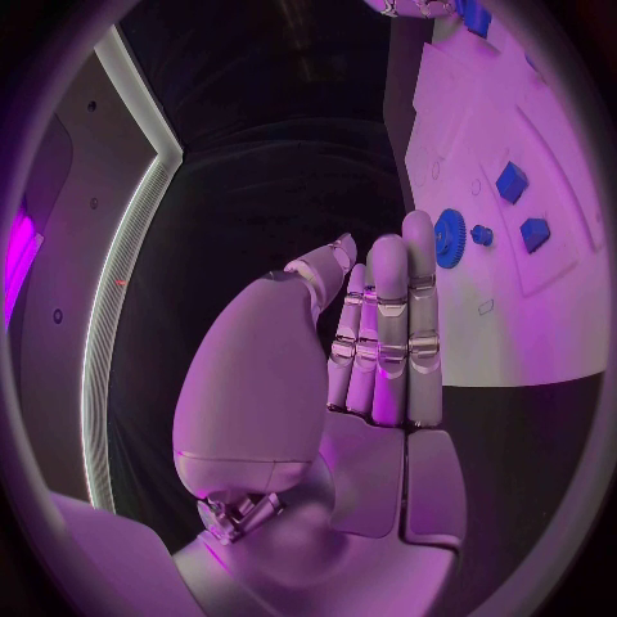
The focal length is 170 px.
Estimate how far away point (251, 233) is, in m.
0.729
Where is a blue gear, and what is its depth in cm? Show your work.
Pixel: (449, 238)
Edge pixels: (450, 208), (450, 268)
Size in the image = 268 - 208 = 60 px
Physical size ≈ 5.8 cm
Distance from the camera = focal length * physical size / size in the image = 170 * 5.8 / 60 = 16.4 cm
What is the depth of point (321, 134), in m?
0.871
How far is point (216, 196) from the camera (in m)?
0.871
